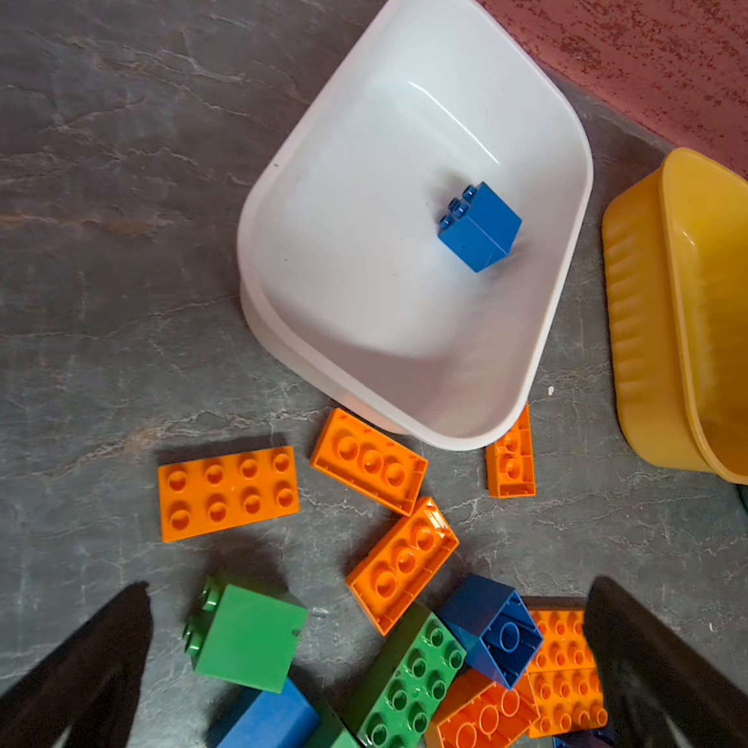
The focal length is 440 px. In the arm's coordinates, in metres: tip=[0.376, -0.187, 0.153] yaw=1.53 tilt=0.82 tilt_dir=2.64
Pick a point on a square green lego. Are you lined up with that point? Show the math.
Square green lego: at (241, 635)
Where the gripper would land if lowered vertically: (240, 533)
Offset right in the image: about -0.004 m
Offset up in the image: about -0.034 m
Image right, in the arm's axes = (cos(yaw), sin(yaw)) = (cos(1.53), sin(1.53)) = (0.041, 0.999)
Image up, in the arm's axes = (-sin(yaw), cos(yaw)) = (-0.999, 0.041)
Move = offset right * image right + offset up * image up = -0.004 * (0.041, 0.999) + (-0.034) * (-0.999, 0.041) = (0.034, -0.005) m
New position = tip + move = (0.376, -0.187) + (0.034, -0.005) = (0.410, -0.192) m
Length of the move = sqrt(0.034^2 + (-0.005)^2) = 0.034 m
Lined up (within 0.02 m)? 0.034 >= 0.02, so no
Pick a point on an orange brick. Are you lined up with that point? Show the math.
Orange brick: at (228, 491)
Where the gripper would land if lowered vertically: (240, 533)
Offset right in the image: about -0.009 m
Offset up in the image: about 0.019 m
Image right, in the arm's axes = (cos(yaw), sin(yaw)) = (cos(1.53), sin(1.53)) = (0.041, 0.999)
Image up, in the arm's axes = (-sin(yaw), cos(yaw)) = (-0.999, 0.041)
Move = offset right * image right + offset up * image up = -0.009 * (0.041, 0.999) + 0.019 * (-0.999, 0.041) = (-0.019, -0.008) m
New position = tip + move = (0.376, -0.187) + (-0.019, -0.008) = (0.357, -0.195) m
Length of the move = sqrt((-0.019)^2 + (-0.008)^2) = 0.021 m
Lined up (within 0.02 m)? 0.021 >= 0.02, so no
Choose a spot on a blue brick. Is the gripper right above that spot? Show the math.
Blue brick: at (484, 613)
Where the gripper would land if lowered vertically: (240, 533)
Offset right in the image: about 0.121 m
Offset up in the image: about -0.040 m
Image right, in the arm's axes = (cos(yaw), sin(yaw)) = (cos(1.53), sin(1.53)) = (0.041, 0.999)
Image up, in the arm's axes = (-sin(yaw), cos(yaw)) = (-0.999, 0.041)
Move = offset right * image right + offset up * image up = 0.121 * (0.041, 0.999) + (-0.040) * (-0.999, 0.041) = (0.045, 0.119) m
New position = tip + move = (0.376, -0.187) + (0.045, 0.119) = (0.421, -0.068) m
Length of the move = sqrt(0.045^2 + 0.119^2) = 0.127 m
Lined up (within 0.02 m)? 0.127 >= 0.02, so no
